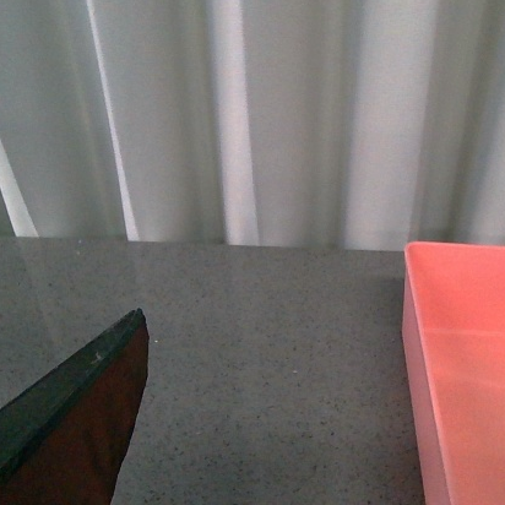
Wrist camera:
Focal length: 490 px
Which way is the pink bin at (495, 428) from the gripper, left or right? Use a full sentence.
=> To reach the pink bin, the hand has to go right.
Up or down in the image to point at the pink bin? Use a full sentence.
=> In the camera picture, the jaws need to travel toward the pink bin by going down.
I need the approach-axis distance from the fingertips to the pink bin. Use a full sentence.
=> The remaining forward travel before the fingers are even with the pink bin is 194mm.
